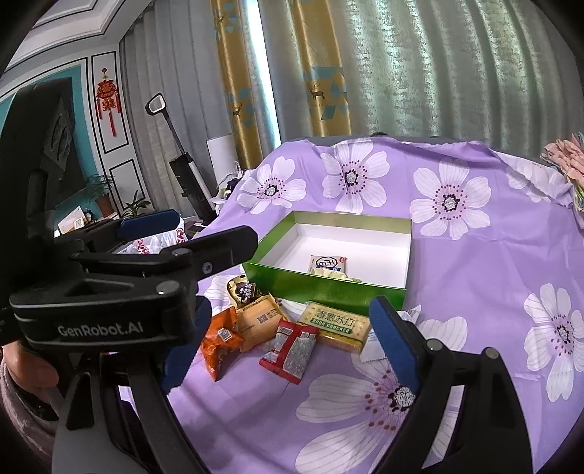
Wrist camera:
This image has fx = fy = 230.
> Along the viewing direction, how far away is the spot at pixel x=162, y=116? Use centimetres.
148.0
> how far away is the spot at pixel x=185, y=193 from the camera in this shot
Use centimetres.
138.2
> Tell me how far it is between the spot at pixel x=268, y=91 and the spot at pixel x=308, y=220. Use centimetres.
90.1
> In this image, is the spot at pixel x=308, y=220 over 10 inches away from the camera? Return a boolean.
True
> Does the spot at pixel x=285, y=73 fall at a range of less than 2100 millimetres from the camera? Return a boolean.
True
